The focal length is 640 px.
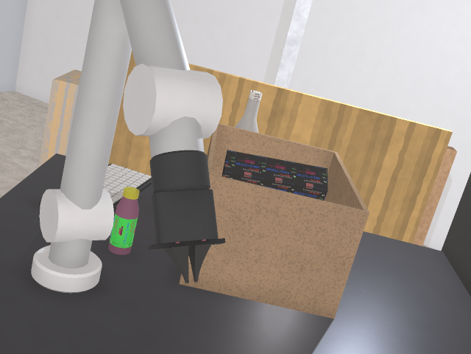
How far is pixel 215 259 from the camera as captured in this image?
116.7 cm

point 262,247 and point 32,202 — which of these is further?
point 32,202

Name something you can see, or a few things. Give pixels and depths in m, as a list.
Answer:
- bottle (124, 222): 1.214 m

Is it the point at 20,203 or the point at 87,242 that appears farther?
the point at 20,203

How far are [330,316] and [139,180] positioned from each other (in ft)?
2.082

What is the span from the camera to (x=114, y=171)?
1.617 m

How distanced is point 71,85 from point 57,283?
1689 millimetres

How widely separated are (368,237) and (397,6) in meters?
2.272

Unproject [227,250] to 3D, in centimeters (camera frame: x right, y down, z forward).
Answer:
(-1.4, 13.3, 116.2)

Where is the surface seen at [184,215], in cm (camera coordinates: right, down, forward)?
(-6.2, 4.7, 77.5)

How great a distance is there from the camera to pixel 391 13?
3.586 meters

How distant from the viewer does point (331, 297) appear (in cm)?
118.9

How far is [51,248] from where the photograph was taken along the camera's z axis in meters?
1.072

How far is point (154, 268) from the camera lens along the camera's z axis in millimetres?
1217

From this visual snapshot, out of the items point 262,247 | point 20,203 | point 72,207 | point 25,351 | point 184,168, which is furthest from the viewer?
point 20,203

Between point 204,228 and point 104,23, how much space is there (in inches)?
14.23

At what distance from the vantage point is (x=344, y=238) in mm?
1153

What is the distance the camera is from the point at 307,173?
1251mm
